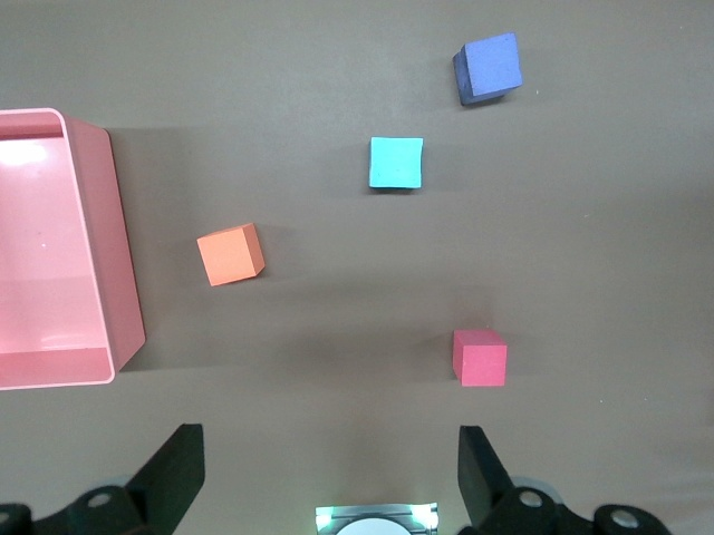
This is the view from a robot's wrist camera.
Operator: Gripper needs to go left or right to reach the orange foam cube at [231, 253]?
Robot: left
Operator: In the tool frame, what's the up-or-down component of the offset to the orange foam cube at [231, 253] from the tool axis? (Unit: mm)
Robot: 53 mm up
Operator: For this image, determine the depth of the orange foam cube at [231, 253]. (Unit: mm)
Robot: about 539 mm
